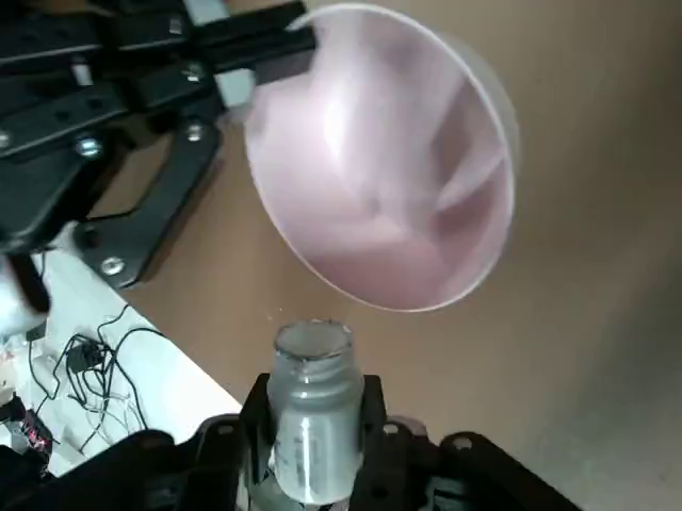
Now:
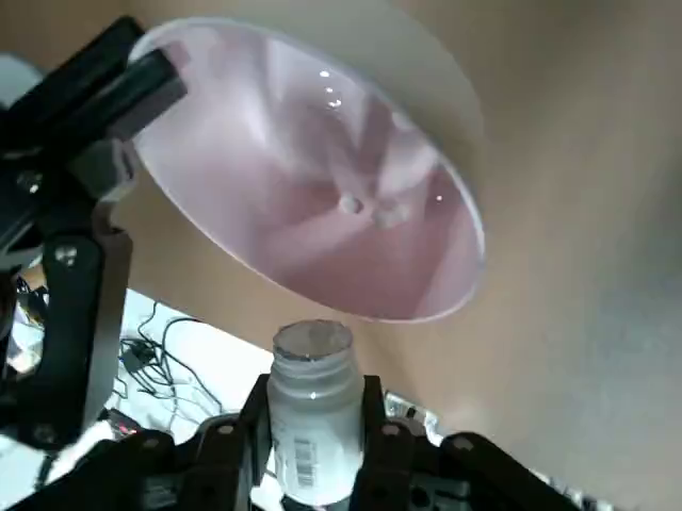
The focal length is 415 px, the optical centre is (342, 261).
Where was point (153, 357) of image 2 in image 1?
[100, 362]
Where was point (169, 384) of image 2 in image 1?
[104, 396]
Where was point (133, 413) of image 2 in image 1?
[51, 421]
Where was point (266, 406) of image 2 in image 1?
on the gripper
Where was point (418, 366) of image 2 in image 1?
hidden
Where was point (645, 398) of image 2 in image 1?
out of view
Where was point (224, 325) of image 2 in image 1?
[185, 344]
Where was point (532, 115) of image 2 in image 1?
[521, 216]
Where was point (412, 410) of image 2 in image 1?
hidden
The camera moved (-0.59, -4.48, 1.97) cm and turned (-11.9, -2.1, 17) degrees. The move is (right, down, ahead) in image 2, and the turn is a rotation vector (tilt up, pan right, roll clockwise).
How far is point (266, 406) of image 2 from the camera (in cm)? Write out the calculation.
In image 1: it moves with the camera, so can't triangulate
Depth ≈ 13.2 cm
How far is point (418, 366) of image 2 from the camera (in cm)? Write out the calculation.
In image 1: hidden, so can't triangulate
Depth ≈ 53.5 cm
